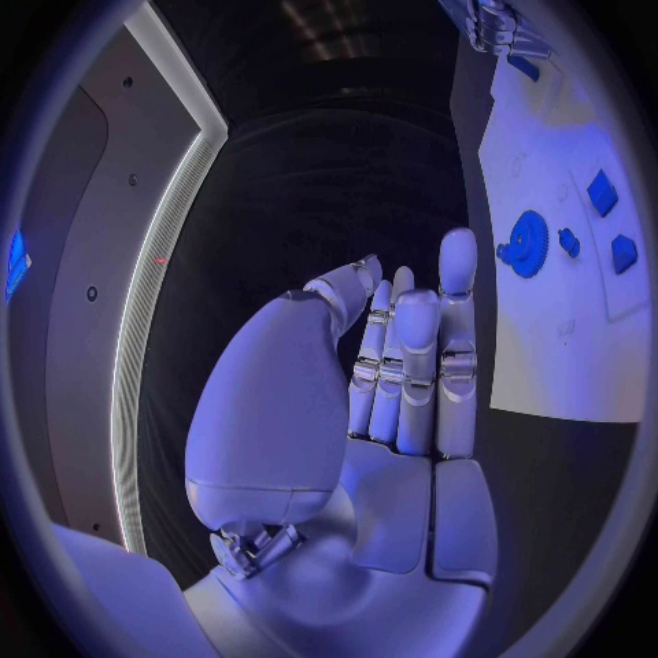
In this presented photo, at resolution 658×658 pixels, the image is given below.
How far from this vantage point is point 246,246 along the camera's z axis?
762 millimetres

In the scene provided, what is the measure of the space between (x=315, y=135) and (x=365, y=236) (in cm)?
63.9

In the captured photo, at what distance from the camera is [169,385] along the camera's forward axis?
0.738 metres

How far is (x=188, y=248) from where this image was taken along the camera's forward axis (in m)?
0.882

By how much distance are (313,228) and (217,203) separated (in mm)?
706

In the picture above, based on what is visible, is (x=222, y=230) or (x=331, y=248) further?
(x=222, y=230)

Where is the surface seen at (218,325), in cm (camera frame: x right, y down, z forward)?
(-49.6, -0.9, 72.3)

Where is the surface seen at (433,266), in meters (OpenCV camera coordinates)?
(0.348, -0.167, 0.557)

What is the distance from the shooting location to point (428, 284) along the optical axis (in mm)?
554

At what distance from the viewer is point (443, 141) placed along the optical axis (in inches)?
23.79

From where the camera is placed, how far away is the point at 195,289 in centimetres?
79.8

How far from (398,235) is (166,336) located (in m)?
1.232

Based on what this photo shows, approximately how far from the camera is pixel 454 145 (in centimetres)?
58.5

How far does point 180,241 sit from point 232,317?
74.8 cm

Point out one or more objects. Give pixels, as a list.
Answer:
- board (562, 342)

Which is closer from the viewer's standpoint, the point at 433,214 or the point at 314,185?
the point at 433,214

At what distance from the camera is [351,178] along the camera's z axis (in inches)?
27.39

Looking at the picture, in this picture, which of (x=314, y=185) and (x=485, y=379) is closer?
(x=485, y=379)
